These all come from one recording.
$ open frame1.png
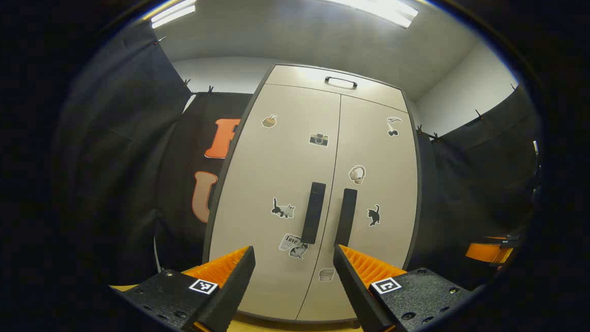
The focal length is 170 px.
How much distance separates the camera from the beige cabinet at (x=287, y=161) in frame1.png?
36.8 centimeters

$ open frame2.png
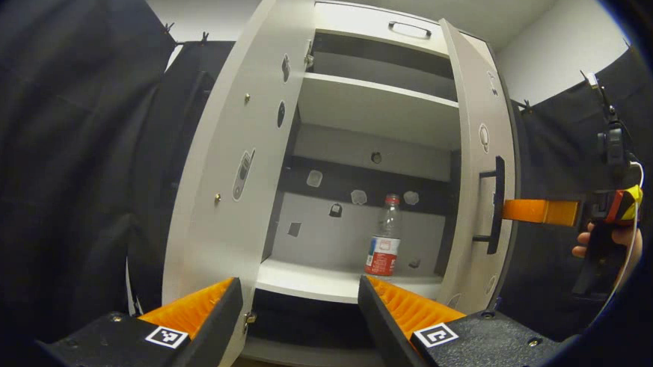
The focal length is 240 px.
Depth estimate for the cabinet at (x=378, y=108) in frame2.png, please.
52.1 centimeters

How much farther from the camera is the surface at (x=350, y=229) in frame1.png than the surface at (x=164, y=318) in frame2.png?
21.6 centimeters

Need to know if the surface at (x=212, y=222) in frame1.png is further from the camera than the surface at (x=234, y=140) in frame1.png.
no

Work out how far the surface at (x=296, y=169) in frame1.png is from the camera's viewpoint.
36.0 centimeters

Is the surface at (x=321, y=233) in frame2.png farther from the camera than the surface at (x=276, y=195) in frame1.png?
yes

